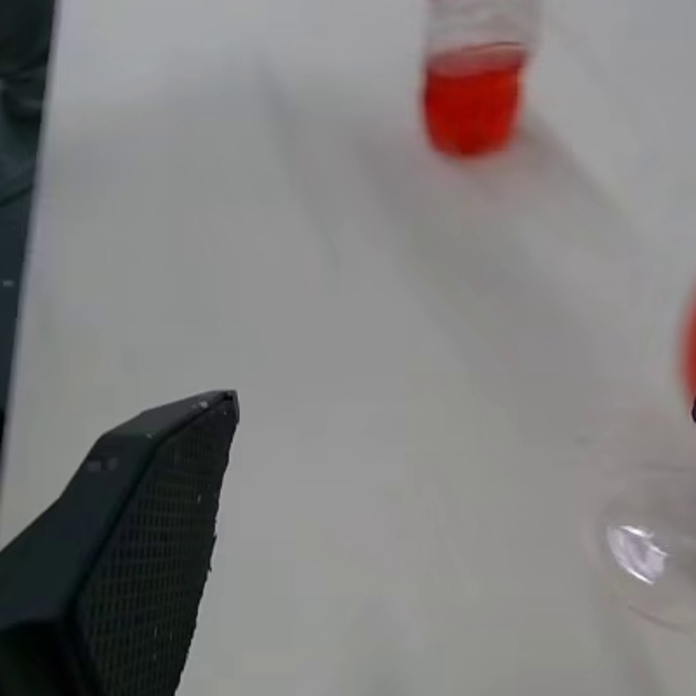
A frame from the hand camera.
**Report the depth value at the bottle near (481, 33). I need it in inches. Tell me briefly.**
The bottle near (481, 33) sits 14.0 in from the camera.

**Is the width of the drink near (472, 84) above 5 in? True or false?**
False.

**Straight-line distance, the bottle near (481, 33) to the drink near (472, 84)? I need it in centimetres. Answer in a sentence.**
In the real scene, the bottle near (481, 33) and the drink near (472, 84) are separated by 2.6 cm, point to point.

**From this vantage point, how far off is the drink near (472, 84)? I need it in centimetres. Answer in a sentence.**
In this image, the depth of the drink near (472, 84) is roughly 37.1 cm.

